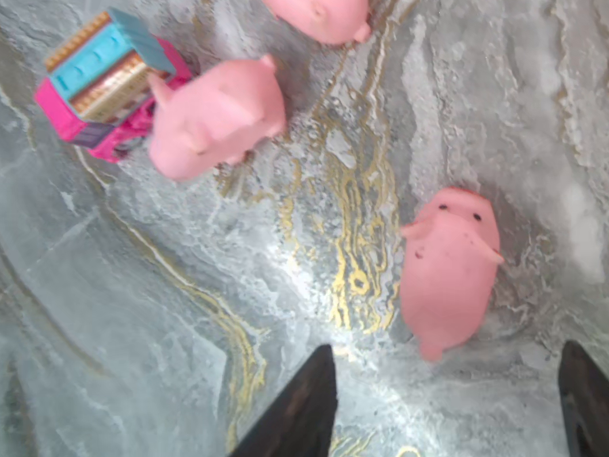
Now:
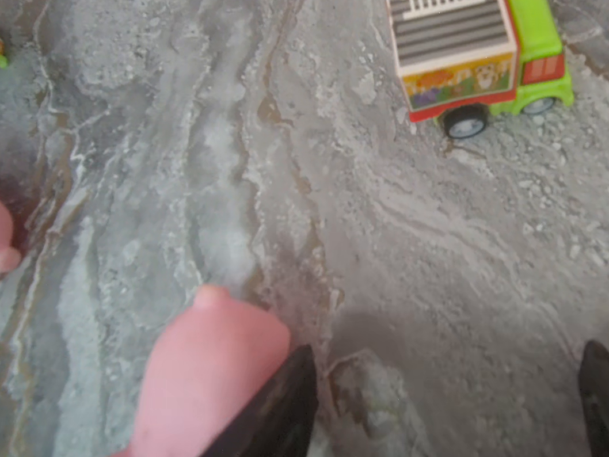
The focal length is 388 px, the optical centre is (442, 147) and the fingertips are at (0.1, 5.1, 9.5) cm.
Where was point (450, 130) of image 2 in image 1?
out of view
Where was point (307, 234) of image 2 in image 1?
[604, 70]
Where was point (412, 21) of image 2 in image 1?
out of view
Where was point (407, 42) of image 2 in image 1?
out of view
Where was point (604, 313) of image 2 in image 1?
out of view
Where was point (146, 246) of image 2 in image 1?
[471, 49]
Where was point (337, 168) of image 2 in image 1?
out of view
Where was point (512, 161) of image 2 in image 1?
out of view
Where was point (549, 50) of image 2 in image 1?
out of view
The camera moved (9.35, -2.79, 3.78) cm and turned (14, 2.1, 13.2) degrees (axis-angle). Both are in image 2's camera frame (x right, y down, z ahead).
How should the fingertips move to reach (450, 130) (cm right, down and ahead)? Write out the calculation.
Same point in image 1: out of view, so can't triangulate
Depth ≈ 11.6 cm
Right of the camera = (x − centre x) × depth ÷ focal length = (450 − 442) × 11.6 ÷ 388 = 0.2 cm
Down from the camera = (y − centre y) × depth ÷ focal length = (130 − 147) × 11.6 ÷ 388 = -0.5 cm
From the fingertips = (right, down, depth) − fingertips = (0.2, -0.5, 11.6) − (0.1, 5.1, 9.5) = (0.1, -5.6, 2.1) cm
If I closed now, would that point be between the fingertips? no
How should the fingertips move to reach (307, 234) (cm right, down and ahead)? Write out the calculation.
Same point in image 1: (604, 70)
Lens distortion: small
With the camera's turn undone = (604, 70) rotated by (-14, -2.1, -13.2) degrees = (573, 134)
Shift in x = 573 − 307 = 266 px
Pixels from centre = 573 − 442 = 131 px
Depth = (focal length × move right − pixels from centre × move ahead) ÷ shift = (388 × 9.35 − 131 × 3.78) ÷ 266 = (3627.8 − 495.18) ÷ 266 = 3132.62 ÷ 266 = 11.8 cm
Right of the camera = (x − centre x) × depth ÷ focal length = (307 − 442) × 11.8 ÷ 388 = -4.1 cm
Down from the camera = (y − centre y) × depth ÷ focal length = (234 − 147) × 11.8 ÷ 388 = 2.6 cm
From the fingertips = (right, down, depth) − fingertips = (-4.1, 2.6, 11.8) − (0.1, 5.1, 9.5) = (-4.2, -2.5, 2.3) cm
If I closed now, would that point be between the fingertips? no
